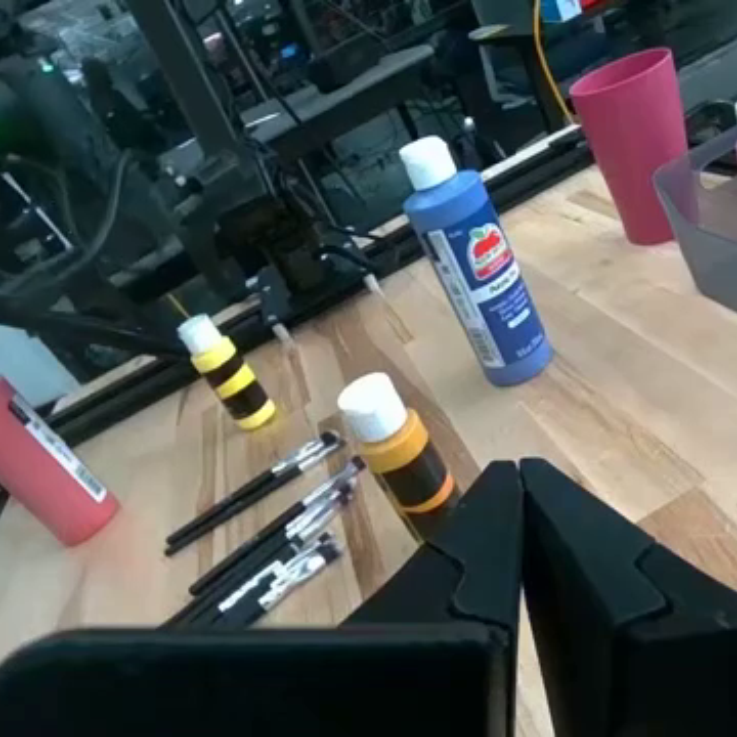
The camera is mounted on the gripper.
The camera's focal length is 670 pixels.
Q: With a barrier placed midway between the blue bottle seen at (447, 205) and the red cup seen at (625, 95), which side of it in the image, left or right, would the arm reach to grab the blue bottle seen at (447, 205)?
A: left
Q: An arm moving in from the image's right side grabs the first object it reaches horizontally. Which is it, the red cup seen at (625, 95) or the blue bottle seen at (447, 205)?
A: the red cup
